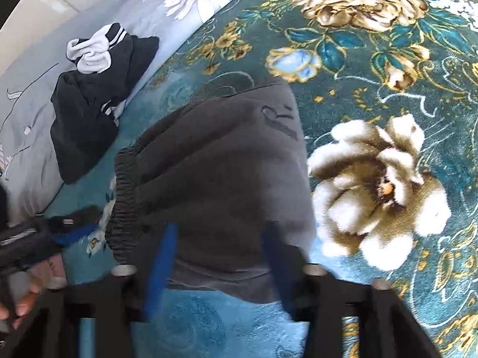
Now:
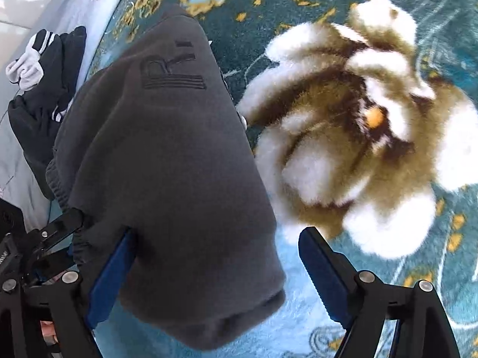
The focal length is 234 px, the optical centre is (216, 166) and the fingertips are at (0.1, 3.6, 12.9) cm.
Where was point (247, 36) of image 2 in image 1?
[320, 115]
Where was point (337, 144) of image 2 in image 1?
[364, 200]
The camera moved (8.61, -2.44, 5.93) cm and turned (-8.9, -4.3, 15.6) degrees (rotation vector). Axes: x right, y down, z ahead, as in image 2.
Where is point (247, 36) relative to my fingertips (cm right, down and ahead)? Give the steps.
Match in image 1: (320, 115)
Lens distortion: too large to triangulate
Estimated depth ~ 15.7 cm
Right of the camera ~ 2.3 cm
Down from the camera ~ -9.9 cm
Offset = (right, down, depth) - fingertips = (2.3, -9.9, 15.7) - (0.1, 3.6, 12.9) = (2.2, -13.5, 2.8) cm
Between the fingers? no
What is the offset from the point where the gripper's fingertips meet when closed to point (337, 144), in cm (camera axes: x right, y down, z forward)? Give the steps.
Match in image 1: (364, 200)
Lens distortion: too large to triangulate
Estimated depth ~ 11.6 cm
Right of the camera ~ 6.6 cm
Down from the camera ~ -1.2 cm
Offset = (right, down, depth) - fingertips = (6.6, -1.2, 11.6) - (0.1, 3.6, 12.9) = (6.5, -4.8, -1.3) cm
Between the fingers? no
